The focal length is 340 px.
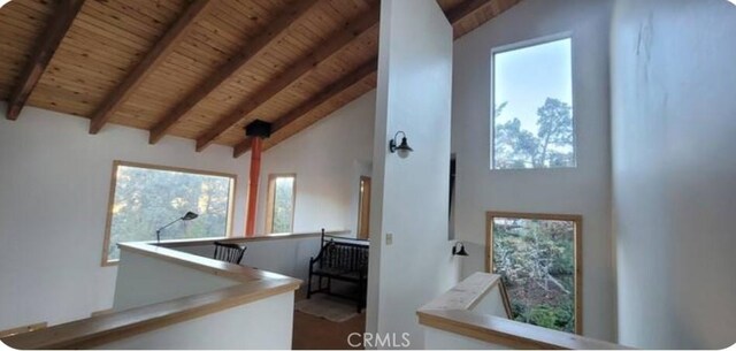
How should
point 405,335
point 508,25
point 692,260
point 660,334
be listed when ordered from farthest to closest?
1. point 508,25
2. point 405,335
3. point 660,334
4. point 692,260

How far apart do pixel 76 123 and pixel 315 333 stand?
4386 millimetres

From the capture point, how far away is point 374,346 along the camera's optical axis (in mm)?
2693

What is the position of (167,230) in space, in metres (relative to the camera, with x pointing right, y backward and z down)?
(-3.32, -5.64, 0.91)

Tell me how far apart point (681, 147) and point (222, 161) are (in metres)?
6.50

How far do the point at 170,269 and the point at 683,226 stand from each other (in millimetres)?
3144

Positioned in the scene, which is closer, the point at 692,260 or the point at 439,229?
the point at 692,260

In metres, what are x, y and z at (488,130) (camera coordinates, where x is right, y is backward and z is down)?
(1.83, -5.20, -0.68)

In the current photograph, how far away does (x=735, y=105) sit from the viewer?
130 cm

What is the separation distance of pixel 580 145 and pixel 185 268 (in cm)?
476

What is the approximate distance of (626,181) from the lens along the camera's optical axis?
336 cm

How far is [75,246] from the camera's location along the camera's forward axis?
15.2 ft

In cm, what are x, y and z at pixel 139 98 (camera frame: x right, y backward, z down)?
(-313, -467, -106)

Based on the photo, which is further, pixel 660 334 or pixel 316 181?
pixel 316 181

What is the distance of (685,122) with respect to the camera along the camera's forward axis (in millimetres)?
1738

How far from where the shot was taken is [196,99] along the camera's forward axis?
15.7 ft

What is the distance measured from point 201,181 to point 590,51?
21.3 ft

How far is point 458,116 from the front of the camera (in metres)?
5.46

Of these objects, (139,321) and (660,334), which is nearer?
(139,321)

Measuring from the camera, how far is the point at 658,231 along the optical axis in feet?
7.20

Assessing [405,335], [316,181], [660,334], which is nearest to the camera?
[660,334]

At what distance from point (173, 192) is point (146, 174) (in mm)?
499

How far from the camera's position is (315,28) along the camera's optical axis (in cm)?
433
